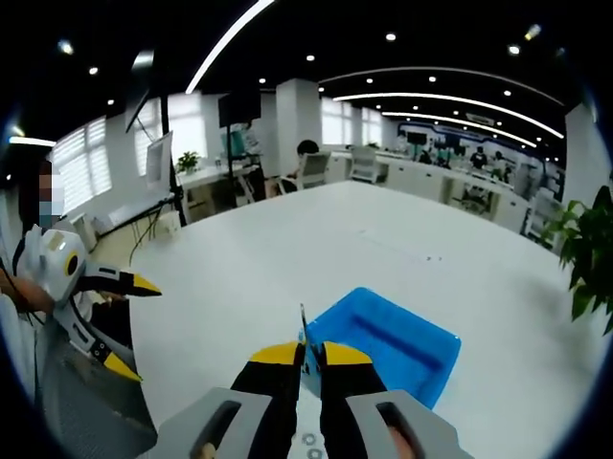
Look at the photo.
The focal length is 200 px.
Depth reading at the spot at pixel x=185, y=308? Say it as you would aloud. Thirty centimetres
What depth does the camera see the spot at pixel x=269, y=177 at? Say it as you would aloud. Four hundred seventy-seven centimetres
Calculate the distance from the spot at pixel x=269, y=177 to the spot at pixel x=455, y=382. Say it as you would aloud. Five hundred ten centimetres
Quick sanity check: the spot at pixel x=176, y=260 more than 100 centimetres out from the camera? Nope
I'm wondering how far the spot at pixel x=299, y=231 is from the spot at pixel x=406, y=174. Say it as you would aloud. Two hundred thirty-six centimetres
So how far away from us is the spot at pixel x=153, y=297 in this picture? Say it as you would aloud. Thirty-two centimetres
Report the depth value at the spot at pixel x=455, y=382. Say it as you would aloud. Sixteen centimetres
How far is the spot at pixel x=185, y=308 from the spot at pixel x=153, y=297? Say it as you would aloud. Ten centimetres
